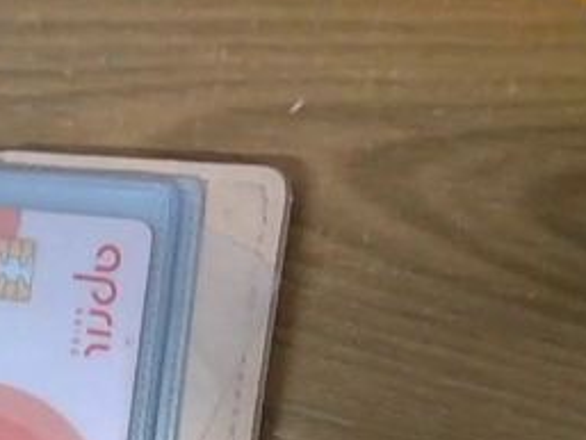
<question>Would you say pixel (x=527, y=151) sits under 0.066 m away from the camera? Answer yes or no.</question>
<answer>no</answer>
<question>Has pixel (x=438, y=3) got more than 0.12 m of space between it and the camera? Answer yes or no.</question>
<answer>yes</answer>
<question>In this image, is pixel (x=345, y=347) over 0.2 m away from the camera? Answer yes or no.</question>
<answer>no</answer>
